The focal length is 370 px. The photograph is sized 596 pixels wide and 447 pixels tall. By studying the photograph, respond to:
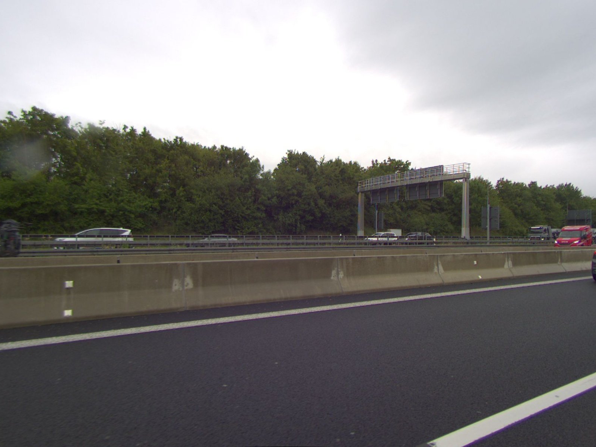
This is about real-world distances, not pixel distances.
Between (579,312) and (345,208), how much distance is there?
48.4m

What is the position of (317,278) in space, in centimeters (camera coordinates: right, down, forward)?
(43, 117, 806)

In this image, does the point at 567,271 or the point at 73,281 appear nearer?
the point at 73,281

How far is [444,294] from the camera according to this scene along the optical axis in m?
8.26

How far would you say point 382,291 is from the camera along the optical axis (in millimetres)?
8676

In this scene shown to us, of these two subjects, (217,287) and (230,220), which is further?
(230,220)

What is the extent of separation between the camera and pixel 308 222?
53.3m

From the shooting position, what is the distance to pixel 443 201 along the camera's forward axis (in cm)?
7075

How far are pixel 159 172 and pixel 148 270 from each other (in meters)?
39.1

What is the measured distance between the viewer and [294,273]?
7.72 metres

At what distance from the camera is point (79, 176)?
39508 millimetres

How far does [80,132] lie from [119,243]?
2612 cm

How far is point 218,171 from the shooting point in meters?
49.4

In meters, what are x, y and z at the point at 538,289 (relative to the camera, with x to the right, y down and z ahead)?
(5.89, 1.57, 9.17)

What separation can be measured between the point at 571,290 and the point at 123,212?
41.5 metres

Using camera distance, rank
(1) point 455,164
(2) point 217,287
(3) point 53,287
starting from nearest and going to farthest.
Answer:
(3) point 53,287 → (2) point 217,287 → (1) point 455,164

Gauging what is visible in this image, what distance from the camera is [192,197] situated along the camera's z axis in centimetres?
4379

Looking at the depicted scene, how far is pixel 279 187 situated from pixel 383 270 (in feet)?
137

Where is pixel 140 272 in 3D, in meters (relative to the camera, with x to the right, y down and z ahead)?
(-2.67, 0.81, 6.12)

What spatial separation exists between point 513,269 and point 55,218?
1370 centimetres

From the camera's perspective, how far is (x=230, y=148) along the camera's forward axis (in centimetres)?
5167

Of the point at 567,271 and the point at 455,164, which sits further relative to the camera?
the point at 455,164

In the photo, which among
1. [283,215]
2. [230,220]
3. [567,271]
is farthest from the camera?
[283,215]
